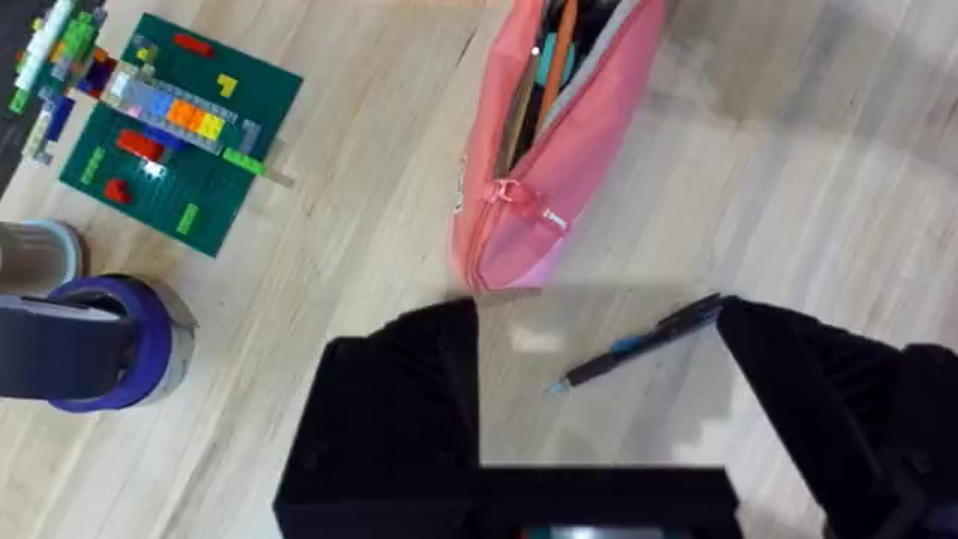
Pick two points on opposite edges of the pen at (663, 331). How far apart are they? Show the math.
Physical size ≈ 13.8 cm
Endpoints: (549, 389), (728, 299)
Size in pixels = √((728 − 549)² + (389 − 299)²) = 200 px
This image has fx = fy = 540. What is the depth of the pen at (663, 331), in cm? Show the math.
Depth = focal length × physical size / size in pixels = 540 × 13.8 / 200 = 37.3 cm
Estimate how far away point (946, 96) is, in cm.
37.6
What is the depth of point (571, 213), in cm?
36.7
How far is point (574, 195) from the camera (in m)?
0.363
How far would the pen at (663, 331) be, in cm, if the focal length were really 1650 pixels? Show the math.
Depth = focal length × physical size / size in pixels = 1650 × 13.8 / 200 = 113.8 cm
